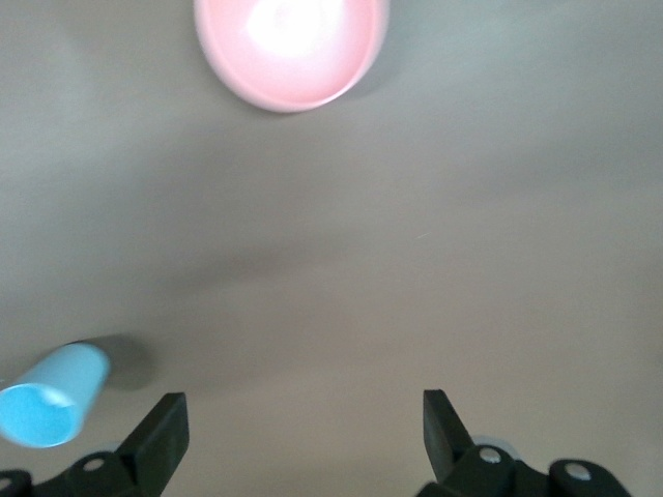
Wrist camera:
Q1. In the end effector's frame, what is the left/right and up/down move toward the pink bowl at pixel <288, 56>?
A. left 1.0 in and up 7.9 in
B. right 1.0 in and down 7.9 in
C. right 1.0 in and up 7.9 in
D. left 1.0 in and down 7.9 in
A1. A.

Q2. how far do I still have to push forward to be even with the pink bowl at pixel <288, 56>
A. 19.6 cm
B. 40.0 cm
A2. A.

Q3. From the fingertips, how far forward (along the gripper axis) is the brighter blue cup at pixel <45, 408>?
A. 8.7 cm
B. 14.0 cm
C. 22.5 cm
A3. C.

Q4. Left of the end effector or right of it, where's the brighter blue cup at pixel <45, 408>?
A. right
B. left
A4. B.

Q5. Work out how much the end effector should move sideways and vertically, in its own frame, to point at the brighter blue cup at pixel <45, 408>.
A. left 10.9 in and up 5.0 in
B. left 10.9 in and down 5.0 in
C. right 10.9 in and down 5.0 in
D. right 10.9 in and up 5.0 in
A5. B.

